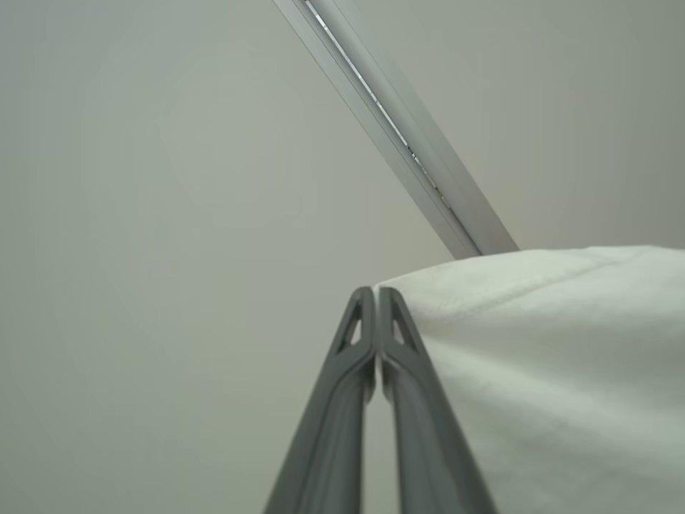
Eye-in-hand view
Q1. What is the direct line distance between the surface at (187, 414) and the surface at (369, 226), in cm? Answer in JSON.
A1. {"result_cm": 28}

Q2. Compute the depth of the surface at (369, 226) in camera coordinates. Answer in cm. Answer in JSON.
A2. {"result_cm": 40}

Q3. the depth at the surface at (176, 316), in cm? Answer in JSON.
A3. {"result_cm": 38}

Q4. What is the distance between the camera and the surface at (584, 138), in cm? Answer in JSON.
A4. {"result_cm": 41}

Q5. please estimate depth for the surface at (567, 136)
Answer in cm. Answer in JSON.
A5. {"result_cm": 41}

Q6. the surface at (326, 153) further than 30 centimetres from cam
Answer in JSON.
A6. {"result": true}

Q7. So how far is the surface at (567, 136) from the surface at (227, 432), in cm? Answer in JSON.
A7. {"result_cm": 53}

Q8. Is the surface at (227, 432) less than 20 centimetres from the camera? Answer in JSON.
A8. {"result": false}

